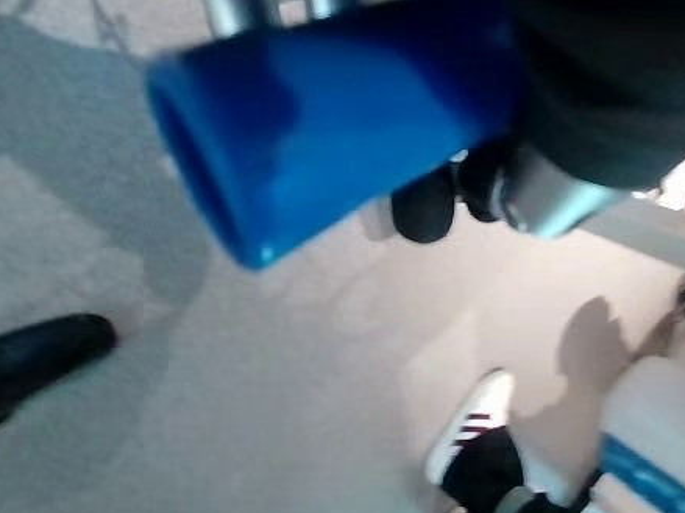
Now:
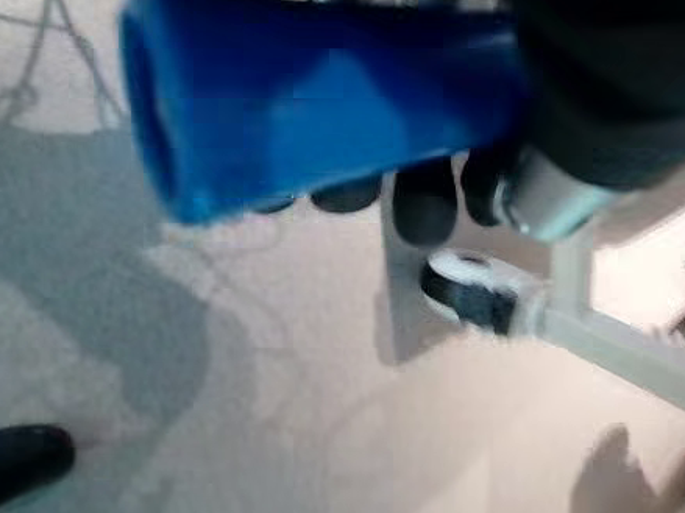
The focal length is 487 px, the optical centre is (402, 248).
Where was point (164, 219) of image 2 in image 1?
[145, 122]
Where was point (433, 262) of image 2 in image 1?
hidden
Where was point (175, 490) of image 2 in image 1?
[204, 354]
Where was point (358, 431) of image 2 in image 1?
[354, 297]
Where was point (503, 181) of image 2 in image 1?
on the gripper
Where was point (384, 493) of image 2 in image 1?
[384, 345]
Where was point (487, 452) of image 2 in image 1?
[473, 306]
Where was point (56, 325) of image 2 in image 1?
[72, 227]
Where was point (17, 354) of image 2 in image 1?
[46, 255]
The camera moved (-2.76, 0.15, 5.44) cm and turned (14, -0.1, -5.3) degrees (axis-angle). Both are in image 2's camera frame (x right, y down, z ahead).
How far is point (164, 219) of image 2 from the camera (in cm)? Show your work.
Match in image 1: (145, 122)
Lens distortion: small
Without the rotation = (145, 122) rotated by (-14, 0.1, 5.3) degrees = (163, 222)
Disparity in y = 222 - 219 = 3 px, too small to triangulate
Depth by eye: about 44.0 cm
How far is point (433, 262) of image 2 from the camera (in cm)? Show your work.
Match in image 1: hidden, so can't triangulate
Depth by eye: about 59.4 cm
